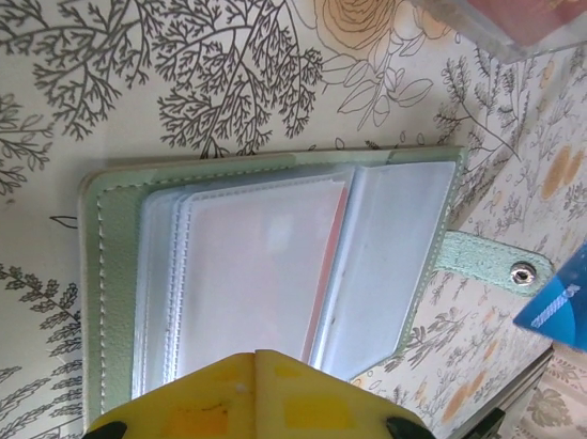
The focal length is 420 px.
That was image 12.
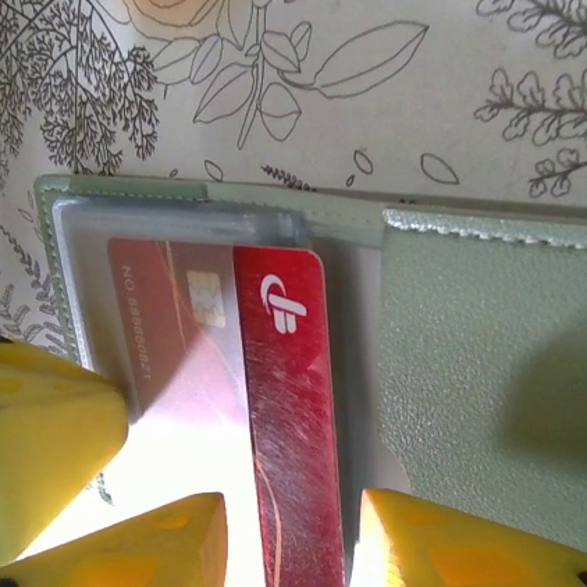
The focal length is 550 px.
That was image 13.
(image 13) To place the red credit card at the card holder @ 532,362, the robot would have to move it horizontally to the right in the image.
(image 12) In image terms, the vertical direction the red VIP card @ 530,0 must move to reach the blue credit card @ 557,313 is down.
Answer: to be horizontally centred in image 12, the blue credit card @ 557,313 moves left.
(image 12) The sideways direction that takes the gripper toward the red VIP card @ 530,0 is right.
